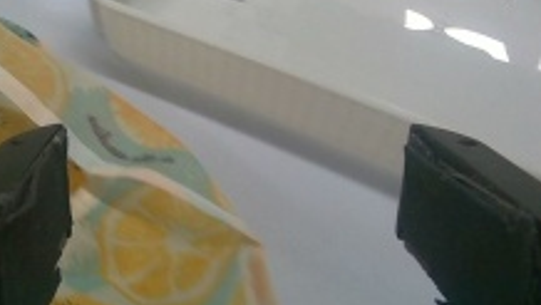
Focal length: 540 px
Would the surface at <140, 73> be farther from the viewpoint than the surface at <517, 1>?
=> No.
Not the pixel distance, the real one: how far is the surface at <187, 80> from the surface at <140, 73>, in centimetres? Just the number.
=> 2.8
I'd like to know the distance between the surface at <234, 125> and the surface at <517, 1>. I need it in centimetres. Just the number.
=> 18.1
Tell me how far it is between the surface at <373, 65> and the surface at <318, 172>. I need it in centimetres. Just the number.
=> 7.2
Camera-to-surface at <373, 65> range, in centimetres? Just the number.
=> 28.0
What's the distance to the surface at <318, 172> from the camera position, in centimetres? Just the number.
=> 24.1
